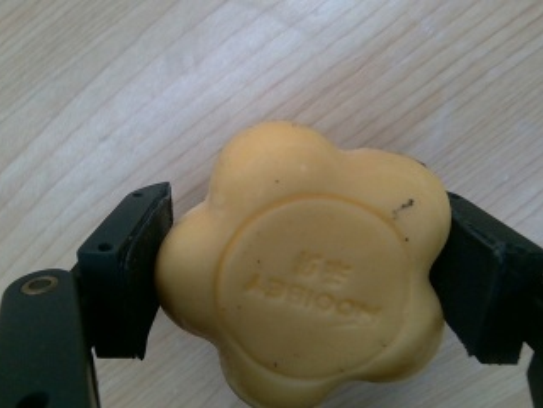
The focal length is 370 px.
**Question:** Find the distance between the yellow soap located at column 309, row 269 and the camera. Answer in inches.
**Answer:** I'd estimate 2.4 in.

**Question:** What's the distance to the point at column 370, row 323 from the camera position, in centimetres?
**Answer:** It's about 6.4 cm away.

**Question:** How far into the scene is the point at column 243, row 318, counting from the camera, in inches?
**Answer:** About 2.5 in from the camera.

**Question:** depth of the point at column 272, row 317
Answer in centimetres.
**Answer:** Its depth is about 6.3 cm.

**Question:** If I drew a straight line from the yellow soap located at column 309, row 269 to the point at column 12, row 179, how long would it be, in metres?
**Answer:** Straight line: 0.109 m.

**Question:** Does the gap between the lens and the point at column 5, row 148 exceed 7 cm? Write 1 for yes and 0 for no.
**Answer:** 1

